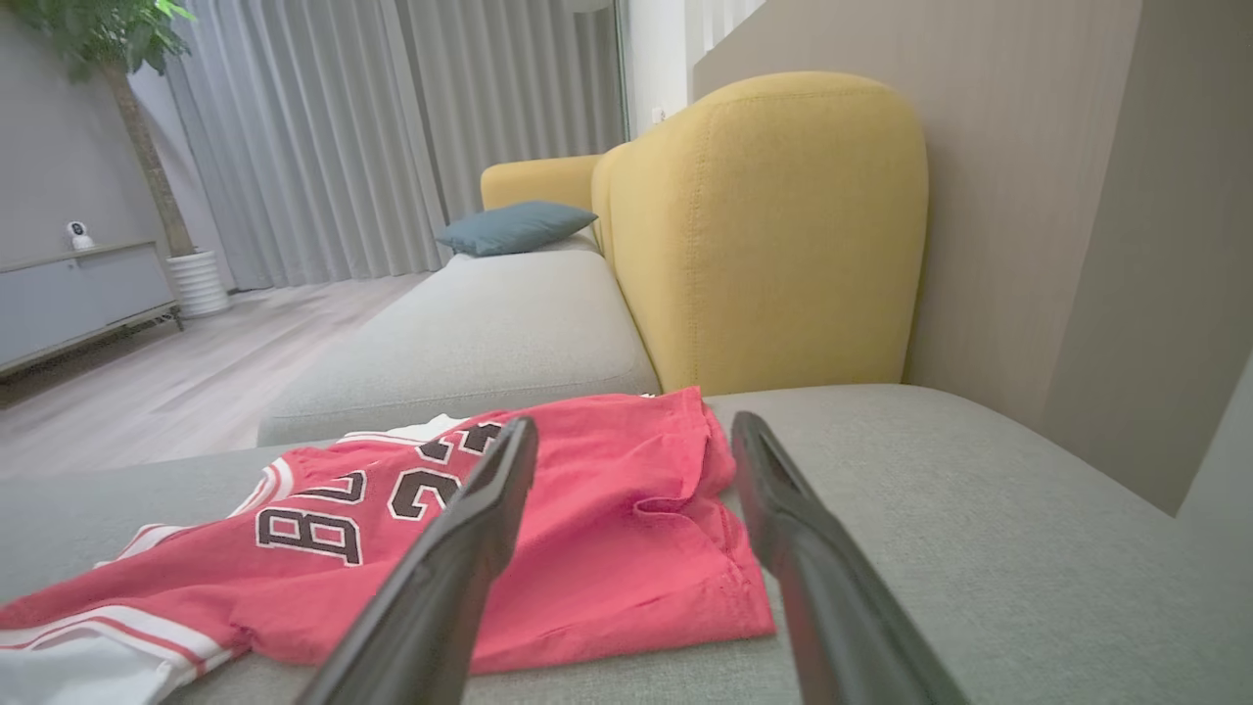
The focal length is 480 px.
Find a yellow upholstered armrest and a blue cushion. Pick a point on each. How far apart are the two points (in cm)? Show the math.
Yellow upholstered armrest: at (541, 179), depth ≈ 267.3 cm
Blue cushion: at (515, 228), depth ≈ 166.3 cm
Difference in the image plane ≈ 62.2 cm
Depth difference = 267.3 - 166.3 = 101.0 cm
Straight-line distance = √(difference in the image plane² + depth difference²) = √(62.2² + 101.0²) = 118.6 cm
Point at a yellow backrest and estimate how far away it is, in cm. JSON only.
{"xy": [764, 209], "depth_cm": 52.0}
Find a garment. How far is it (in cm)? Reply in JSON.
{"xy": [628, 579], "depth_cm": 25.5}
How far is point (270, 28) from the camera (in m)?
2.951
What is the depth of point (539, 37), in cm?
314.4
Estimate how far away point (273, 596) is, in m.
0.246
